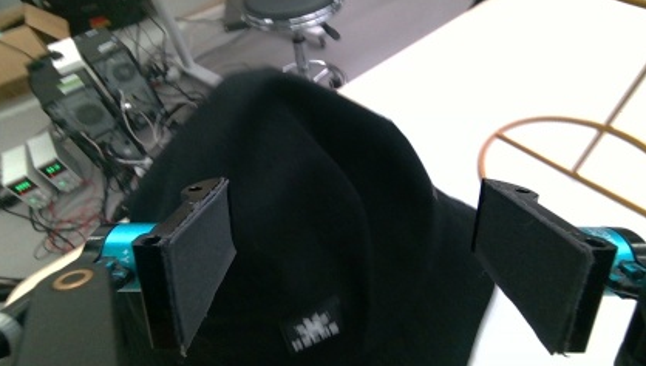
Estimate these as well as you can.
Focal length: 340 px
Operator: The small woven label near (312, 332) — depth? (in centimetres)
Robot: 16.4 centimetres.
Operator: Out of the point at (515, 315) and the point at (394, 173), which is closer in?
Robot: The point at (394, 173).
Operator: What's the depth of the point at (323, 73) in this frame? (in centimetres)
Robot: 139.4 centimetres.
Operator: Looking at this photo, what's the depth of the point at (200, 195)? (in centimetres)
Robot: 8.8 centimetres.
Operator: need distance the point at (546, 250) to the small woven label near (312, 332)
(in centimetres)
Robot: 12.1 centimetres.
